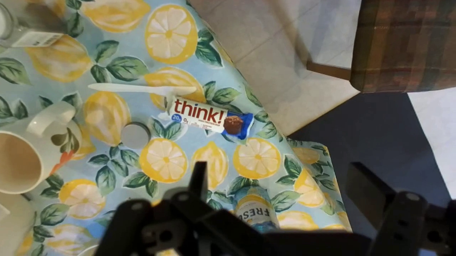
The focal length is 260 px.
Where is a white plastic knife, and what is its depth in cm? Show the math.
Position in the image: (143, 88)
Edge pixels: (88, 87), (193, 92)
Span in pixels = sqrt((193 - 88)^2 + (92 - 87)^2) = 105 px
True span: about 15.1 cm
Depth = focal length * true span / span in pixels = 260 * 15.1 / 105 = 37.4 cm
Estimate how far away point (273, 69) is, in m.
1.132
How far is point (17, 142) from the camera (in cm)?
33.3
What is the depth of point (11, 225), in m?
0.380
